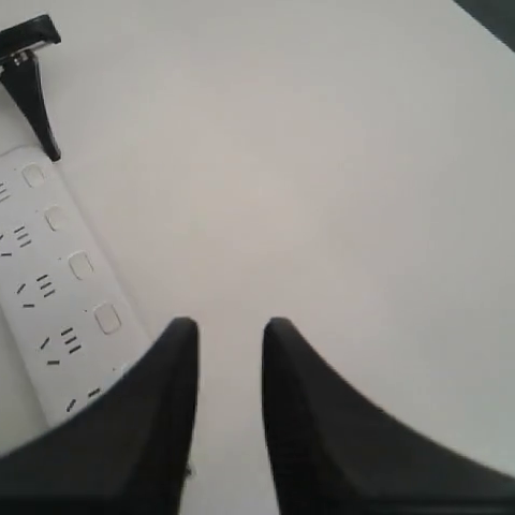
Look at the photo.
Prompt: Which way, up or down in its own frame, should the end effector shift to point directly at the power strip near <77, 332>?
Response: down

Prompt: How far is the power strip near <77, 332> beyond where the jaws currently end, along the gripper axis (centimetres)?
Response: 18.5 cm

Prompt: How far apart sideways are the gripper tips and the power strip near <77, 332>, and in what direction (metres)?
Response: 0.089 m left

